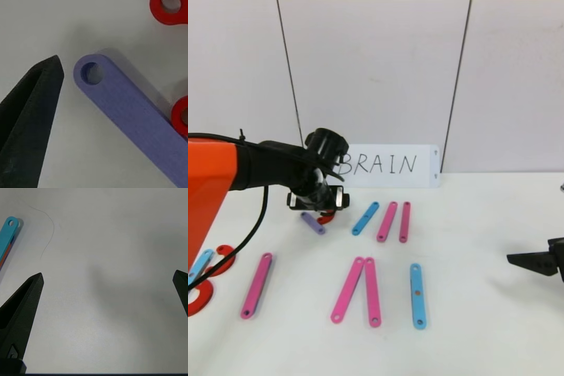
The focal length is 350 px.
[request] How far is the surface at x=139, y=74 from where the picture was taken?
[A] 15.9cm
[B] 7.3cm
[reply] [A]
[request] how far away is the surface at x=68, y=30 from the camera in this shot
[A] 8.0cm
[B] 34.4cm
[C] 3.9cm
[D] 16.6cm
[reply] [D]
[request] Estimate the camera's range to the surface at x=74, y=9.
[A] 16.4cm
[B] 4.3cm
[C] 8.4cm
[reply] [A]
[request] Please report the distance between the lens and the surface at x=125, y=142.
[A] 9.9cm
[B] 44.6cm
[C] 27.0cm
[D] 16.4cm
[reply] [D]
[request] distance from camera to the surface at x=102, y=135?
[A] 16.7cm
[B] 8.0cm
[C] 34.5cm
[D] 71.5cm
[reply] [A]
